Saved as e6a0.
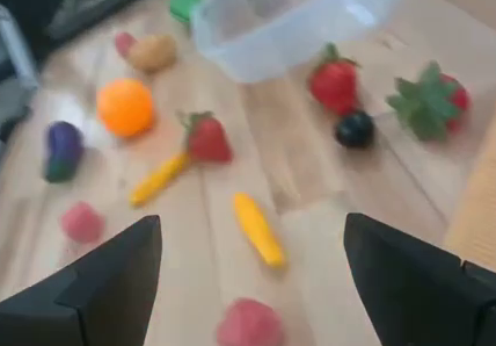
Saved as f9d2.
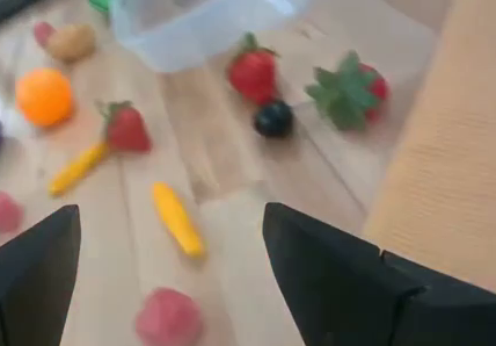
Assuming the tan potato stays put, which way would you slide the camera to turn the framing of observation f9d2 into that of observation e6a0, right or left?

Left.

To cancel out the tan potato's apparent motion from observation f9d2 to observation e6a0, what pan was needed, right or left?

Right.

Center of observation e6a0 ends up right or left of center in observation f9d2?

Left.

